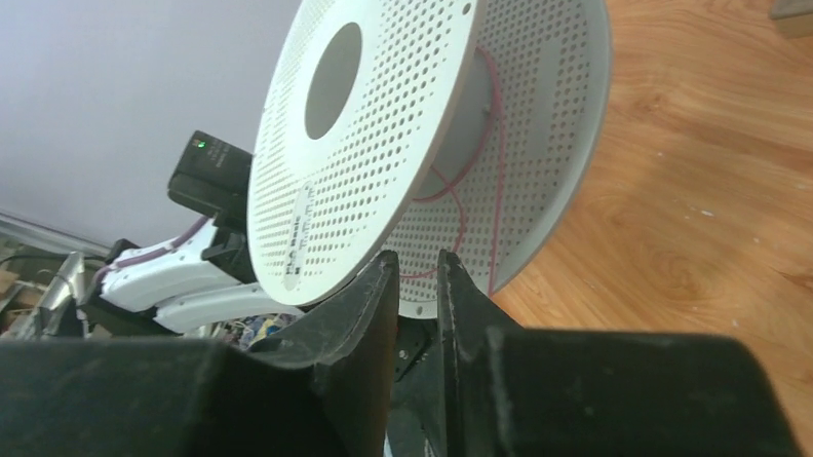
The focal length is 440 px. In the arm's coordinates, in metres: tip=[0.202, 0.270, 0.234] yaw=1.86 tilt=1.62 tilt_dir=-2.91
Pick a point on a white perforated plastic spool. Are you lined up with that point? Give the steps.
White perforated plastic spool: at (337, 172)
Where the gripper would land if lowered vertically: (724, 409)
Error right in the image ≈ -0.012 m
Error up in the image ≈ 0.036 m
Image right, in the arm's axes = (cos(yaw), sin(yaw)) = (cos(1.86), sin(1.86)) = (-0.285, 0.958)
Image up, in the arm's axes = (-sin(yaw), cos(yaw)) = (-0.958, -0.285)
Move = error right · image right + error up · image up = -0.012 · (-0.285, 0.958) + 0.036 · (-0.958, -0.285) = (-0.031, -0.022) m
New position = tip + move = (0.202, 0.270) + (-0.031, -0.022) = (0.171, 0.248) m
Length of the move = √((-0.031)² + (-0.022)²) = 0.038 m
Lined up (within 0.02 m)? 0.038 ≥ 0.02, so no
